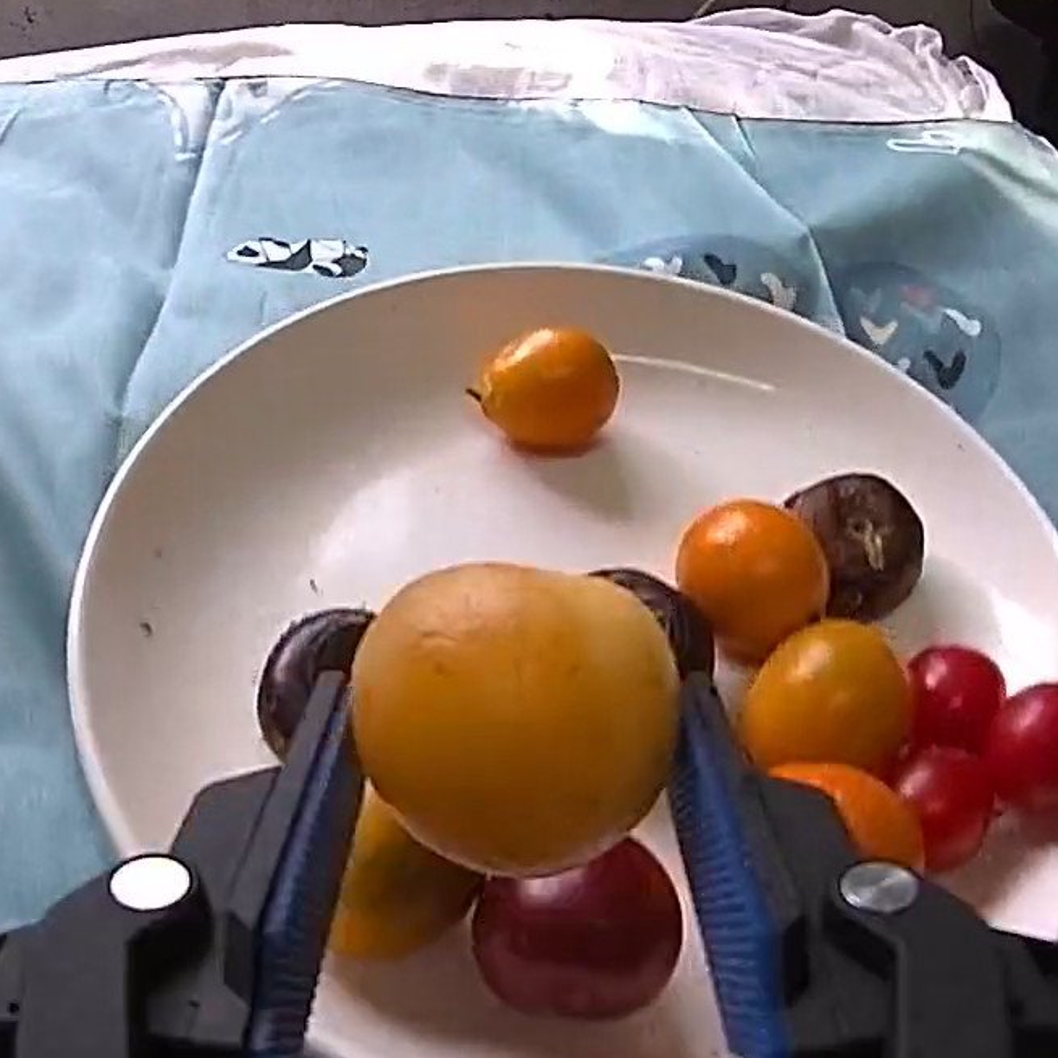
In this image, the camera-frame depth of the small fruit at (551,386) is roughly 27.7 cm.
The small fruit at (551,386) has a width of 3.7 cm.
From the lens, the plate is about 27.3 cm away.
